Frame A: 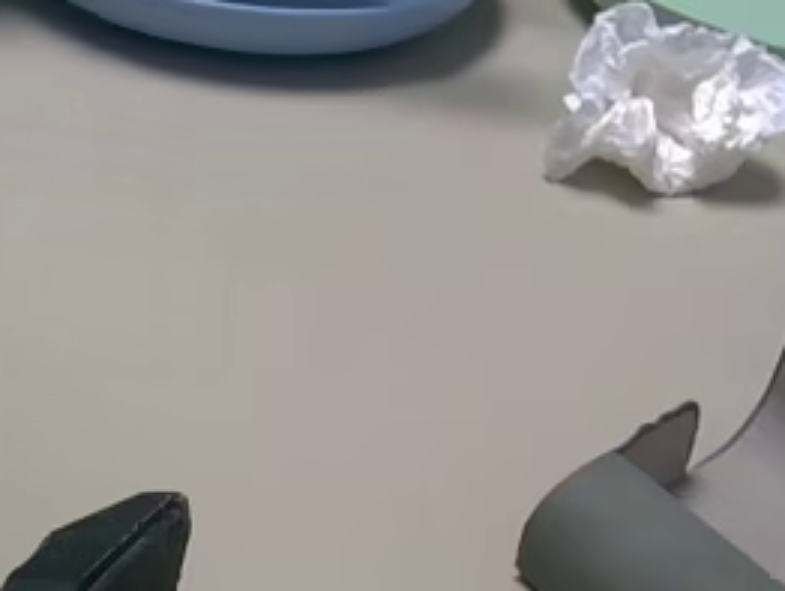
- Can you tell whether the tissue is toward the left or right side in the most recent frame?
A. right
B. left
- A. right
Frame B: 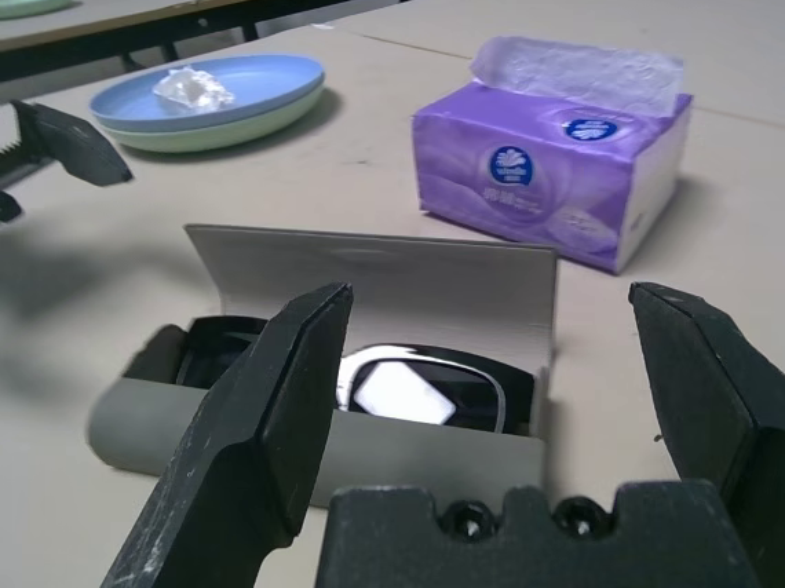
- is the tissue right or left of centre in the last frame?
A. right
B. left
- B. left
